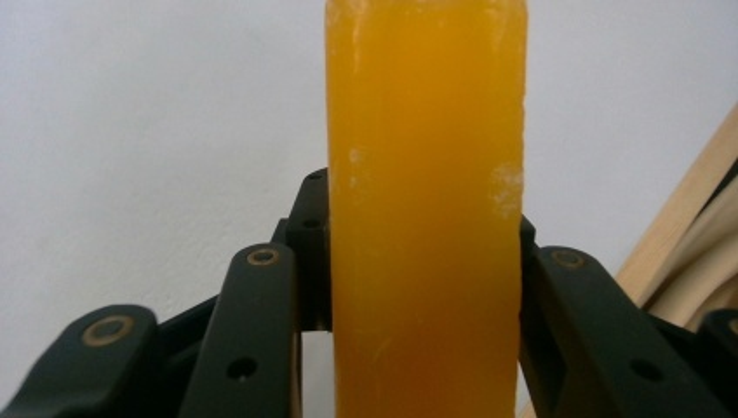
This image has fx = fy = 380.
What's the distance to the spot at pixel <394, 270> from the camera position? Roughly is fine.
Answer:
~71 millimetres.
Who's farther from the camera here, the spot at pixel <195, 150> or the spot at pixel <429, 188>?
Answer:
The spot at pixel <195, 150>.
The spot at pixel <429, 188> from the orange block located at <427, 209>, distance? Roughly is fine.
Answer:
~4 millimetres.
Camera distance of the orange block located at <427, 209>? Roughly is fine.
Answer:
~69 millimetres.
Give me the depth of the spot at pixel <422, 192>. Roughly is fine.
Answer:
~69 millimetres.
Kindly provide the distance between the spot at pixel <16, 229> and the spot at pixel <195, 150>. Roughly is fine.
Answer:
~81 millimetres.
